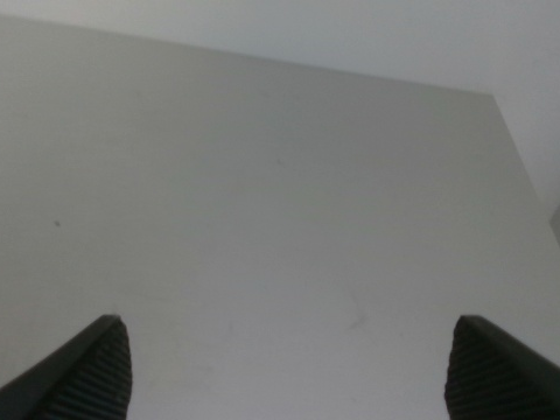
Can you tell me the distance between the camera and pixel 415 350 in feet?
1.052

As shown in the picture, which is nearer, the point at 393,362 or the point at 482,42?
the point at 393,362

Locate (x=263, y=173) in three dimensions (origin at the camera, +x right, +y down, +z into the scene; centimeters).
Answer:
(-1.4, -3.1, 44.4)

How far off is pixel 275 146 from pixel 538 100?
0.347 metres

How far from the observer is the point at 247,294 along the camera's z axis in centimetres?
33.5

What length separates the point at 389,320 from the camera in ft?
1.103

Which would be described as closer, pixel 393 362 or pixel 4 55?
pixel 393 362

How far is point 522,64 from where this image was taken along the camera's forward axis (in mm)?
605

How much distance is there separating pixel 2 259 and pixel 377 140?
34.2 centimetres

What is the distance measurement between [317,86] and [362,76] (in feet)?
0.237

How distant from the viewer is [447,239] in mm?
410

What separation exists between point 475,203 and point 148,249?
0.274 meters

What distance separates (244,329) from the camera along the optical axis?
312 mm

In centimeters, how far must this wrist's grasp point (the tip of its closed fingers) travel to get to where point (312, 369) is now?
18.9

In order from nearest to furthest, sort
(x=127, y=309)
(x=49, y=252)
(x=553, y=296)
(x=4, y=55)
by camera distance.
1. (x=127, y=309)
2. (x=49, y=252)
3. (x=553, y=296)
4. (x=4, y=55)

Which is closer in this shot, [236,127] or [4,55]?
[236,127]

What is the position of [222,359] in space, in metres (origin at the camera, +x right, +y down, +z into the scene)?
(-0.032, 0.084, 0.293)

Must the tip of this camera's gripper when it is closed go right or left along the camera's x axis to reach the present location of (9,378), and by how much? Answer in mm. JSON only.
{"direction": "left", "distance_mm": 139}

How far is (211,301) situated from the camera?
0.326m

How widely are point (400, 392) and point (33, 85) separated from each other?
1.410 ft

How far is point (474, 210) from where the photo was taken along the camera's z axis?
0.445 meters

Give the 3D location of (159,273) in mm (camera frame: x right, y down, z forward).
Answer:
(-78, 41, 338)

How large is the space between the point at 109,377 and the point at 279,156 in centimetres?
37.4

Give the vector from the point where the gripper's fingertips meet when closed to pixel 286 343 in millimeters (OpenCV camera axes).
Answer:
(2, 46, 190)

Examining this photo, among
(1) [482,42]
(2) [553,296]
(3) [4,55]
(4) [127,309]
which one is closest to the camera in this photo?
(4) [127,309]

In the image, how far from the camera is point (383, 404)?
0.944 ft

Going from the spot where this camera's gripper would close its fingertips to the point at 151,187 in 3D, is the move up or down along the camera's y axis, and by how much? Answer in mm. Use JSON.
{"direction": "up", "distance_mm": 50}
